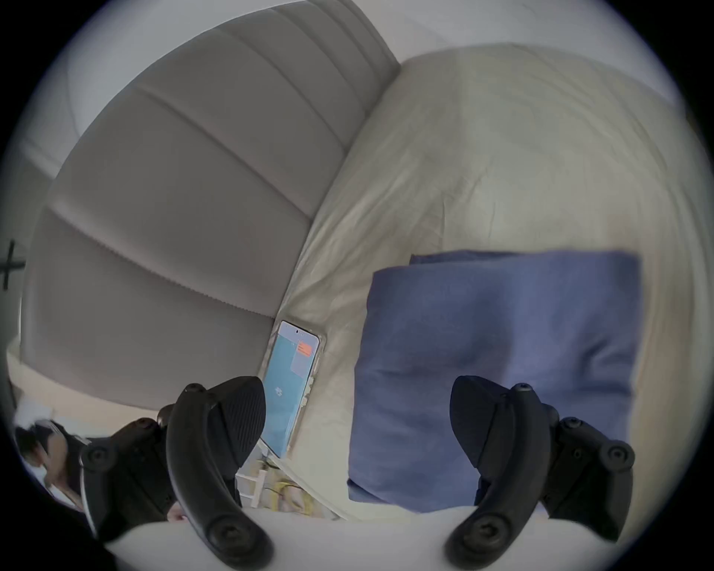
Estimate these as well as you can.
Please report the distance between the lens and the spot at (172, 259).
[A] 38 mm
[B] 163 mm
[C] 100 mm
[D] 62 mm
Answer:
B
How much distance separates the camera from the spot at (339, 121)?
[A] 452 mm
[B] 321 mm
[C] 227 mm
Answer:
B
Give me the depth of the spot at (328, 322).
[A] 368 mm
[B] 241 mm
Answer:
B
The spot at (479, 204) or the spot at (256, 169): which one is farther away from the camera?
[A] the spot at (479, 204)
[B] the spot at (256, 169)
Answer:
B
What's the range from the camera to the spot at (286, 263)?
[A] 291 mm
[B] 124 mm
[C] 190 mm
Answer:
A
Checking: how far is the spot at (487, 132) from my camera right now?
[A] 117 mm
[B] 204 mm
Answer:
B
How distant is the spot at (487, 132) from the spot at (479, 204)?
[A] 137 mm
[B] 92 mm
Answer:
A
